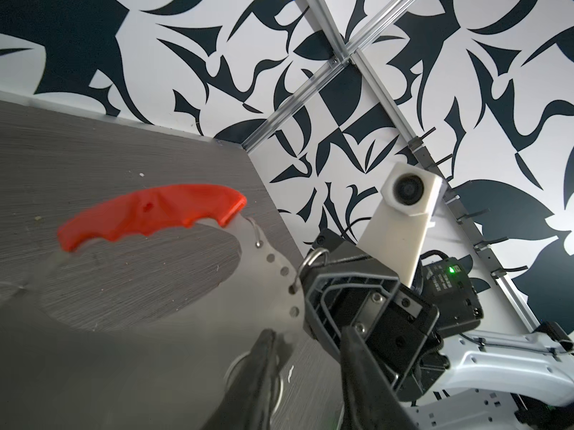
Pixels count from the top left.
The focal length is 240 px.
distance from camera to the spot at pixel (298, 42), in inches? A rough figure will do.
About 23 in
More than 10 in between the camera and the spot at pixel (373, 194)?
Yes
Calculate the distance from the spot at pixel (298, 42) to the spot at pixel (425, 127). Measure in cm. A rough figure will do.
About 39 cm
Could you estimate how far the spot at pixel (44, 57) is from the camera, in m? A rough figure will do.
About 0.36 m
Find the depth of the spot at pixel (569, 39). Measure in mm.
About 470 mm
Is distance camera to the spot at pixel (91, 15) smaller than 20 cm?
No
